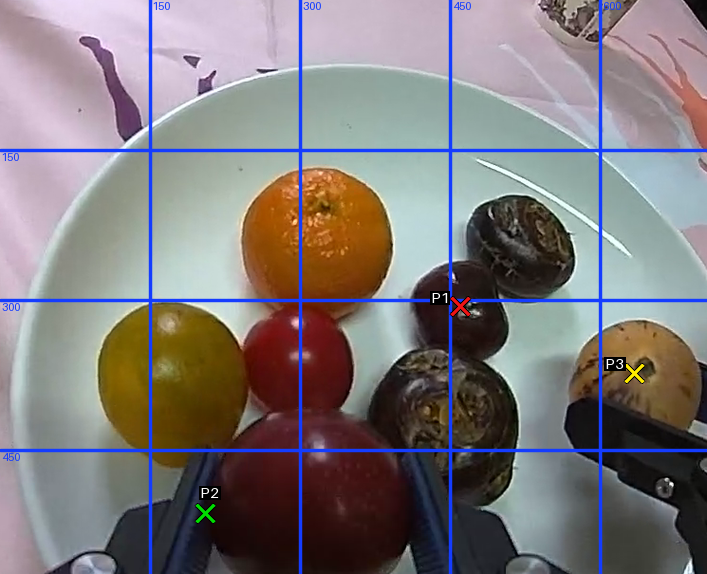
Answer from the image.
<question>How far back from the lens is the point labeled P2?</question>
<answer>10.0 centimetres</answer>
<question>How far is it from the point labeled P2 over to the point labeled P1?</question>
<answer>10.6 centimetres</answer>
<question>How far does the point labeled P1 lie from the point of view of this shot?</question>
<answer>17.9 centimetres</answer>
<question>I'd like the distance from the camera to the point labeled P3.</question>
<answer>16.2 centimetres</answer>
